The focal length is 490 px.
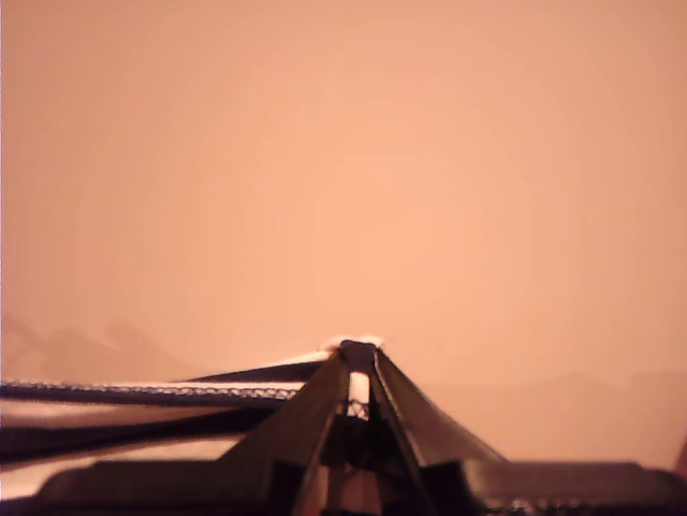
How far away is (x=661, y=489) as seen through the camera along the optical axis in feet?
0.174

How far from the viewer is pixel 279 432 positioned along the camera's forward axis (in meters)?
0.086

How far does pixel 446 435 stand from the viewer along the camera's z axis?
3.36 inches

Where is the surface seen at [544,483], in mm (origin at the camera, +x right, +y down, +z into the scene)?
(21, 25, 54)

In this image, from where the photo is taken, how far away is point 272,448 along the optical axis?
0.081 m

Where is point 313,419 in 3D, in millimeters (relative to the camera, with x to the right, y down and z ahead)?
(-7, 30, 91)

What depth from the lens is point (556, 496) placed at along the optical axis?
52 mm

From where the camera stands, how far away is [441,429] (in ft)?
0.288

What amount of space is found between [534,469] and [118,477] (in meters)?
0.047

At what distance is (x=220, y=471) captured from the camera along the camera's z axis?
5.6 cm

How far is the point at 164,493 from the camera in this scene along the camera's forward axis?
0.053 m

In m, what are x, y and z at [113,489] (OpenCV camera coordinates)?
(-0.026, 0.025, 0.053)

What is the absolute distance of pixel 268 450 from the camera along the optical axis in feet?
0.262
